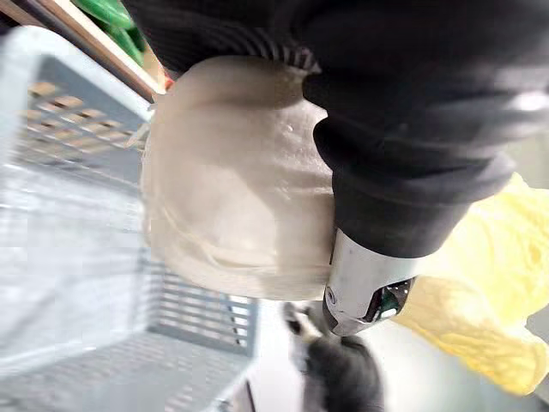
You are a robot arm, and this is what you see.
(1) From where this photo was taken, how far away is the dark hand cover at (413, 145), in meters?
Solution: It's 0.053 meters away.
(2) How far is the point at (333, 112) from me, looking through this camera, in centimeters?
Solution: 6.3 centimeters, roughly.
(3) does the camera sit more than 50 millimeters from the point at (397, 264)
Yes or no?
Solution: yes
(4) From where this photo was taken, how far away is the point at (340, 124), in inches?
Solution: 2.5 inches or so.
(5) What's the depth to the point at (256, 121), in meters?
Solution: Estimated at 0.084 meters.
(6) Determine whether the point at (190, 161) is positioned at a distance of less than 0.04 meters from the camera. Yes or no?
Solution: no
